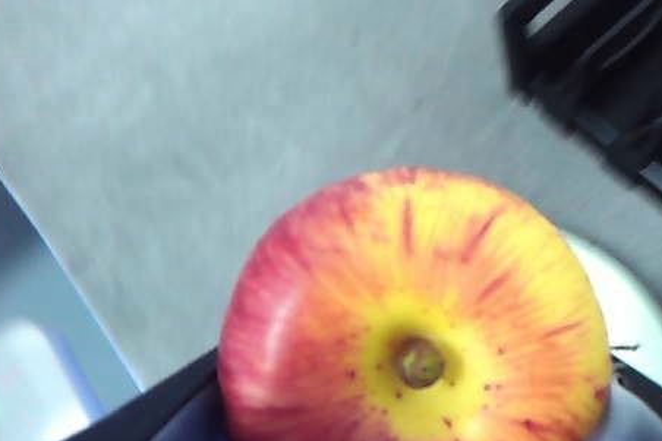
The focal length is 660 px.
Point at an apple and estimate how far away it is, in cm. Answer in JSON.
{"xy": [413, 362], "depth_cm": 10.2}
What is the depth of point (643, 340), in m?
0.34
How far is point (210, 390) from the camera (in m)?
0.11
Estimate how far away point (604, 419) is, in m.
0.11
